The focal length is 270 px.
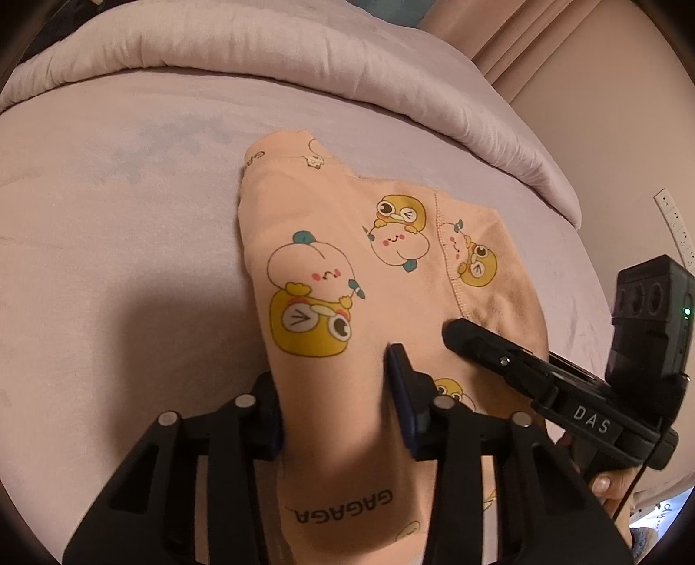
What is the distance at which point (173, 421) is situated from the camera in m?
0.061

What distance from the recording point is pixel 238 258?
117mm

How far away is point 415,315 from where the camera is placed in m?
0.143

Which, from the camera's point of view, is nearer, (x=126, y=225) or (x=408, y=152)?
(x=126, y=225)

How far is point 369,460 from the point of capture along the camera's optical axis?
79 millimetres

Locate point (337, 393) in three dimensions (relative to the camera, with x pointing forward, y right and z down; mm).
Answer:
(84, -4, 37)

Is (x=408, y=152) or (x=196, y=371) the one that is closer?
(x=196, y=371)

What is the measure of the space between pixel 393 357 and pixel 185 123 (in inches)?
7.82

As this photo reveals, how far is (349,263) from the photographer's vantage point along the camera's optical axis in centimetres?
11.7

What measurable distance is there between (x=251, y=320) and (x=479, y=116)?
357mm

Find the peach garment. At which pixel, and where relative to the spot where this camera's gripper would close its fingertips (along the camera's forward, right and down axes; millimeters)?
(348, 261), offset (-14, 0, -44)

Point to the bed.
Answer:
(108,269)

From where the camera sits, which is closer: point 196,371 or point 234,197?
point 196,371

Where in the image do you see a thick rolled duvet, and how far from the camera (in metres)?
(304, 56), 0.174 metres

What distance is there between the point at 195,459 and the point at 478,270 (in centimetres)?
18.9

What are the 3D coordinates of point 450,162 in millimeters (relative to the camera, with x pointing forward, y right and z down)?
(273, 119, -141)

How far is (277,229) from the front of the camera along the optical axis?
0.109 meters

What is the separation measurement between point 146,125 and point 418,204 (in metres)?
0.205

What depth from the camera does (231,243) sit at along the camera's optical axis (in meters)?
0.119

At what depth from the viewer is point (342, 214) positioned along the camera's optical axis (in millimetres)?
135
